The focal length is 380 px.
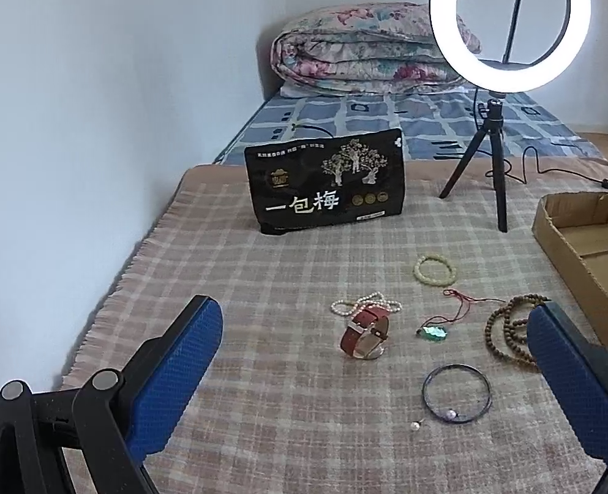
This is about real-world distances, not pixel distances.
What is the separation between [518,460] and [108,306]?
51.5 centimetres

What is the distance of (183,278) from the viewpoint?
52.3 centimetres

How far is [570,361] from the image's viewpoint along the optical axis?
7.4cm

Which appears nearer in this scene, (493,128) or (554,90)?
(493,128)

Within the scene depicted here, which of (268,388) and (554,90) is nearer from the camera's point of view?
(268,388)

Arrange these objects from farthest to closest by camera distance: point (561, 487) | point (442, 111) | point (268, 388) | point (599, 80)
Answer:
point (599, 80), point (442, 111), point (268, 388), point (561, 487)

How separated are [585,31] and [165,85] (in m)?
0.736

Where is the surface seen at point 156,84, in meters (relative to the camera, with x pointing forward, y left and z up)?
(0.616, 0.285, 0.285)

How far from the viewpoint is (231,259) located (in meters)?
0.551

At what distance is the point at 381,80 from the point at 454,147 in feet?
1.729

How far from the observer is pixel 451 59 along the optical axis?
16.70 inches

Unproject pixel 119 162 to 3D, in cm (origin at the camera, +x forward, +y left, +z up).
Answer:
(53.9, 29.8, 12.1)

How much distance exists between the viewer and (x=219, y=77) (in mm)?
893

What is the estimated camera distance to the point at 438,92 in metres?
1.215

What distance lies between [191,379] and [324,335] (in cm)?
33.3

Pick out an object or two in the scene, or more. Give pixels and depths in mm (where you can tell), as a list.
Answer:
- pale cream beaded bracelet (435, 270)
- tiny loose pearl-like bead (416, 426): 313 mm
- red-strapped wristwatch (367, 331): 366 mm
- black printed snack bag (325, 188): 563 mm
- black tripod (495, 123): 497 mm
- thin red cord (464, 306)

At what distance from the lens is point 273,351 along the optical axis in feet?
1.346

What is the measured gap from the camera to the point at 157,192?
661mm
